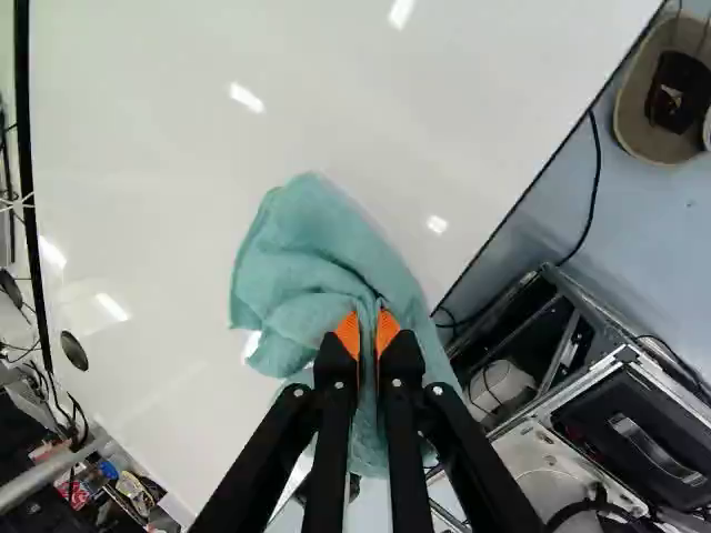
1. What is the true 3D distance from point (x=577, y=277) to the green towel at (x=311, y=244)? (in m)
0.956
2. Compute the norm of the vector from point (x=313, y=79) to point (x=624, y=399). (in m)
0.605
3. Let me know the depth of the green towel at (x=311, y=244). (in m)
0.193
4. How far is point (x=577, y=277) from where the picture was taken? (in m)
0.835
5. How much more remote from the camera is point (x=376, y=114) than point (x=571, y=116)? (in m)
0.037
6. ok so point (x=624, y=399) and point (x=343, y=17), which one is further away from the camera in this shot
point (x=624, y=399)
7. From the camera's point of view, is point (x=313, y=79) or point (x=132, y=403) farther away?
point (x=132, y=403)
